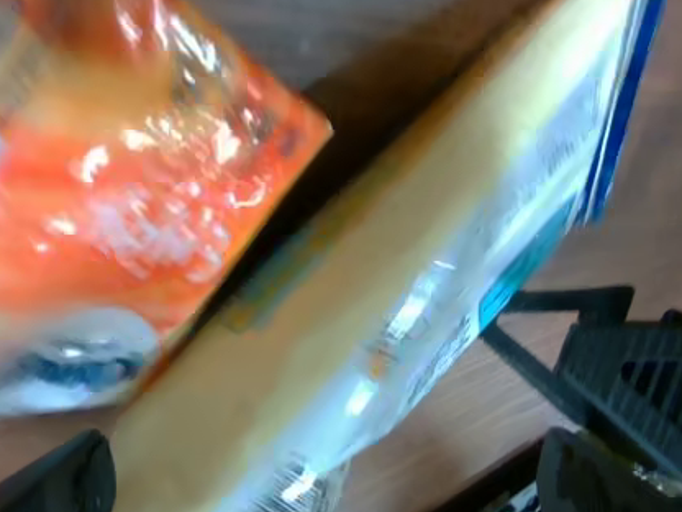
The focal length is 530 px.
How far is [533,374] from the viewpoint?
0.243 m

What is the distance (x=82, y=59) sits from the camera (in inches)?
2.67

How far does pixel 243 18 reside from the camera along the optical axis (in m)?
0.106

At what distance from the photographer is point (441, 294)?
0.439 ft

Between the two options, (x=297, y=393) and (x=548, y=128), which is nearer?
(x=297, y=393)

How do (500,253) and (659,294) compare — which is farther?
(659,294)

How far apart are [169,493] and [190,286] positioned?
42 mm

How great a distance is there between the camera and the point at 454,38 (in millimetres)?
144

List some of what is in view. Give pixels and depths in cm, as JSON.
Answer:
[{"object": "packet", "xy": [81, 219], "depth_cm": 7.7}]

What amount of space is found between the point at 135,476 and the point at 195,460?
1.3cm

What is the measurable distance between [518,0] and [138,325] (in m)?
0.133

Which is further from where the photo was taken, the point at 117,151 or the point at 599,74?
the point at 599,74

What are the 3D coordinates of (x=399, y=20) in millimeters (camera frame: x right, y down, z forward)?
(14, -57, 130)

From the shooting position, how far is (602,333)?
145 mm

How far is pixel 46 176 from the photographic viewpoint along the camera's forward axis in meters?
0.071

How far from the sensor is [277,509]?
111 mm

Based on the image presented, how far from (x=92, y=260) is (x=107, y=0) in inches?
1.48

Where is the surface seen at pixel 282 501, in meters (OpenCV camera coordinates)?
(-0.012, 0.052, 0.112)
